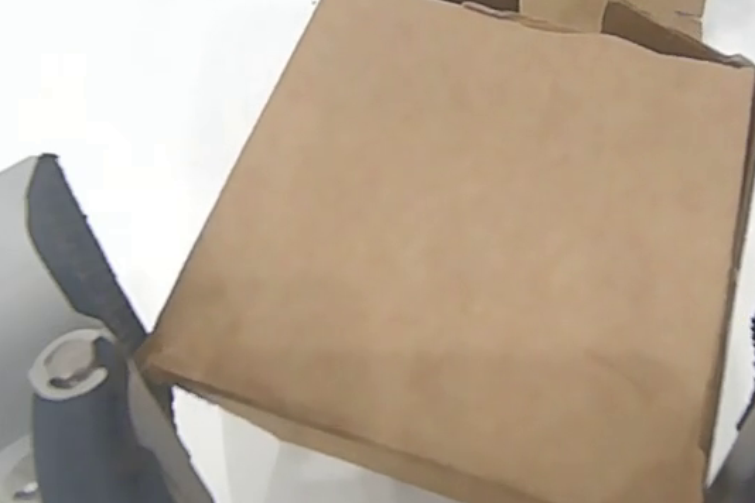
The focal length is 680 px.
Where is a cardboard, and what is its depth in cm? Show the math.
Position in the image: (465, 257)
Edge pixels: (259, 118), (732, 286)
Size in the image = sqrt((732 - 259)^2 + (286 - 118)^2) = 502 px
True size: about 7.8 cm
Depth = focal length * true size / size in the image = 680 * 7.8 / 502 = 10.6 cm
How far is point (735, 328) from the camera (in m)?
0.18
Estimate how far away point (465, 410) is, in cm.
8.8
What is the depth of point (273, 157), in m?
0.11
